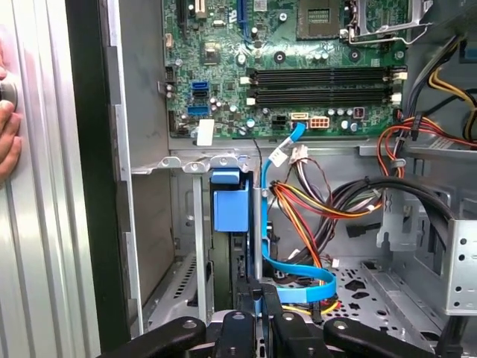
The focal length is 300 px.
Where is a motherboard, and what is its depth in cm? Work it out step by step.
Location: (257, 66)
Opposite edges: (165, 69), (405, 69)
Size in the image = 405 - 165 = 240 px
Physical size ~ 23.6 cm
Depth = focal length * physical size / size in the image = 300 * 23.6 / 240 = 29.5 cm
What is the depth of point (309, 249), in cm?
26.6
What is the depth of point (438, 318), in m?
0.24
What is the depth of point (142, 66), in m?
0.26
